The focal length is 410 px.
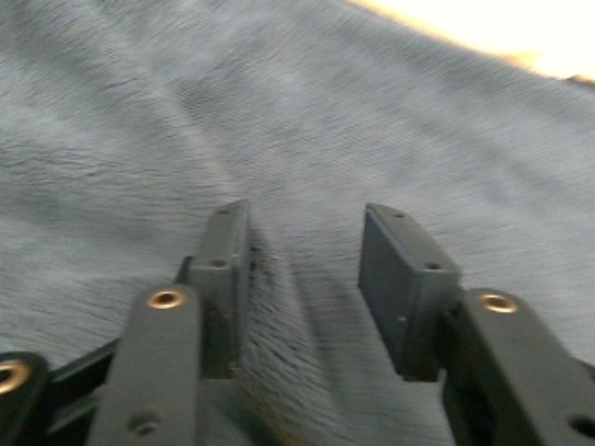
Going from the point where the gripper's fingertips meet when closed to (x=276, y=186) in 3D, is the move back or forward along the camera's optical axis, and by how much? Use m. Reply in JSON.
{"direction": "forward", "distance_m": 0.033}

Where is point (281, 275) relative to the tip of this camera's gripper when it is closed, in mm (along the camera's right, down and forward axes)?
(-7, 9, 2)

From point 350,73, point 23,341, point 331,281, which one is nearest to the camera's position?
point 23,341

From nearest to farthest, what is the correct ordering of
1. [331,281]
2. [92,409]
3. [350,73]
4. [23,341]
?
[92,409]
[23,341]
[331,281]
[350,73]

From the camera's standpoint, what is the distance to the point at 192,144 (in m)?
0.150

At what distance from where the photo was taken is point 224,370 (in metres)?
0.079

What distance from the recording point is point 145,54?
0.560ft

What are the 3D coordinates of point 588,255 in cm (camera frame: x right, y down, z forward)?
(10.2, 1.1, 14.7)

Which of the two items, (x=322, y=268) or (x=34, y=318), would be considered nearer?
(x=34, y=318)

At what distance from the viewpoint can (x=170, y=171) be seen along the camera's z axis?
0.441 feet

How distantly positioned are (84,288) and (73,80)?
100 mm

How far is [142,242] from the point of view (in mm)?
121

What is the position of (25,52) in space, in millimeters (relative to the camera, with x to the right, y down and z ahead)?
(-115, -72, 163)

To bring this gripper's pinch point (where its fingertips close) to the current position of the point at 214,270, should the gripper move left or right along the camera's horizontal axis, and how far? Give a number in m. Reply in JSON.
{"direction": "left", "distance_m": 0.018}

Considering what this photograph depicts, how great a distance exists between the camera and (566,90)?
19.7 cm

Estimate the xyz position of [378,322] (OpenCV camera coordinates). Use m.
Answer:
(0.018, 0.023, 0.095)

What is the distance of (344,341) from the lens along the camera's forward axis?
108 mm

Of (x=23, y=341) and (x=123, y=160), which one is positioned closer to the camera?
(x=23, y=341)

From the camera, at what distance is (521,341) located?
63mm

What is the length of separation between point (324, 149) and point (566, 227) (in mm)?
93

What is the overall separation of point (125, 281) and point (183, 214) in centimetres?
2.8

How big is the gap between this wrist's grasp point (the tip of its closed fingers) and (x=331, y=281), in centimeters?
1.4

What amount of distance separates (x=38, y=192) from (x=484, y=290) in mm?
130

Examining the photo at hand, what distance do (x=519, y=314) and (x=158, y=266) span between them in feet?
0.295

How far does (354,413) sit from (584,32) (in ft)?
0.801

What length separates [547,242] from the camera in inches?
5.81

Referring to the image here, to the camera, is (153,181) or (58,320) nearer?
(58,320)
